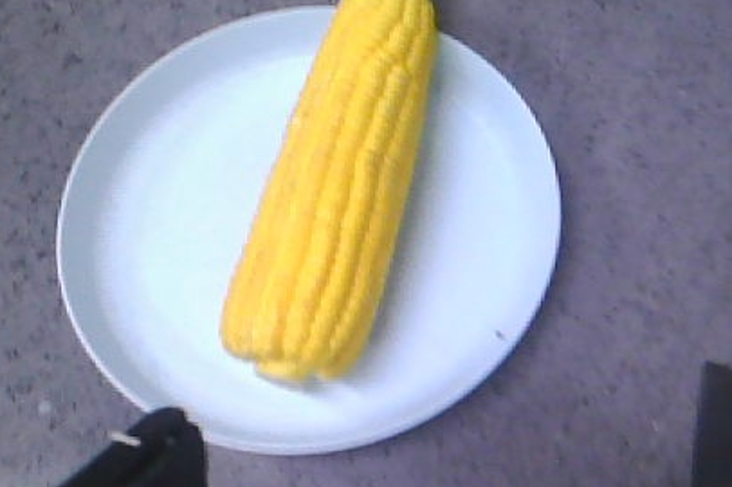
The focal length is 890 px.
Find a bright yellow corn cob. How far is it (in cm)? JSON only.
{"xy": [309, 280], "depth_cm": 29.0}
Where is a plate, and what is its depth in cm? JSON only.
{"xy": [168, 172], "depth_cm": 35.5}
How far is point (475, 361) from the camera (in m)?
0.312
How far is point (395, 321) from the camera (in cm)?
32.9
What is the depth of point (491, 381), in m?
0.324
